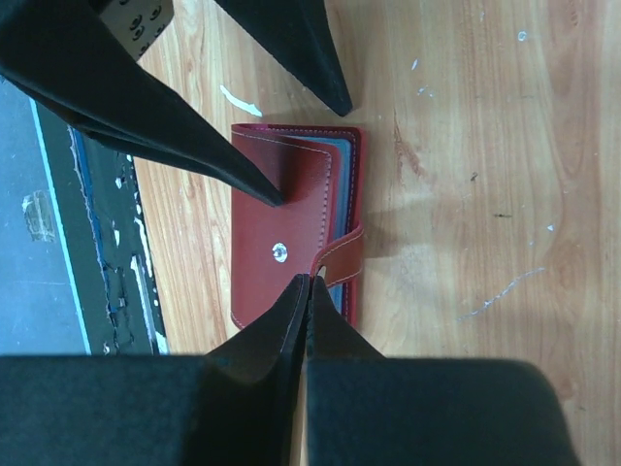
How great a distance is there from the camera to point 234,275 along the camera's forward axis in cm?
21.8

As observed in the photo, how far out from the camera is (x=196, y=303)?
286 millimetres

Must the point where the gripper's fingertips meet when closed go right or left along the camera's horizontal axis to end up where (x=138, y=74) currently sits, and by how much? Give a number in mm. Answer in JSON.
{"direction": "left", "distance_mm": 44}

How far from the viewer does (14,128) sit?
15.45 inches

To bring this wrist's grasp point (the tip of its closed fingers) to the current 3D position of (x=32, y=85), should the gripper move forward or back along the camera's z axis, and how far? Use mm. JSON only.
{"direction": "back", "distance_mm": 62}

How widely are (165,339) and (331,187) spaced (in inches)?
8.41

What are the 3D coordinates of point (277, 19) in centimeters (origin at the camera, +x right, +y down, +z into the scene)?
(-1.2, -7.9, 15.5)

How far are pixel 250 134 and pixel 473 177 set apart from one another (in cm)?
10.0

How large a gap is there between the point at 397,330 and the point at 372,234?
4.7cm

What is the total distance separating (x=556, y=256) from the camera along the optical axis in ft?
0.49

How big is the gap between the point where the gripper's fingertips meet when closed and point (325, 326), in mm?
54

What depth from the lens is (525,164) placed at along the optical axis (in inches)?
5.93

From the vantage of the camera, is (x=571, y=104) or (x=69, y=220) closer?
(x=571, y=104)

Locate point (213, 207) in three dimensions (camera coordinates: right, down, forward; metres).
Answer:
(-0.058, -0.016, 0.256)

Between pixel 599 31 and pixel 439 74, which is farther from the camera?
pixel 439 74

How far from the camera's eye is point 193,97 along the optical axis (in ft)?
0.81

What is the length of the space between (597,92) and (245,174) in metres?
0.12

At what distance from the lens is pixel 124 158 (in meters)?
0.30

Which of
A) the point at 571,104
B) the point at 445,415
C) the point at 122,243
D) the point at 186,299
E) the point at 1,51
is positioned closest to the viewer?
the point at 445,415

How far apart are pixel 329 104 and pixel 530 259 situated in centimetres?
10.4

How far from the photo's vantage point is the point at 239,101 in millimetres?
227

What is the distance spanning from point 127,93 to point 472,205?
5.03 inches

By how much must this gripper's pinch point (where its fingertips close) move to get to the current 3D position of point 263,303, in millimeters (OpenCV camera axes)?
(-22, 16, 56)

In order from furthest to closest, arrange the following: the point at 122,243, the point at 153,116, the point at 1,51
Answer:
the point at 122,243
the point at 153,116
the point at 1,51

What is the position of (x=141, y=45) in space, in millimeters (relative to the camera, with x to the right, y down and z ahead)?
(-65, -72, 161)

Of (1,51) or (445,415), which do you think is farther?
(1,51)

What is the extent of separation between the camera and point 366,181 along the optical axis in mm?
191
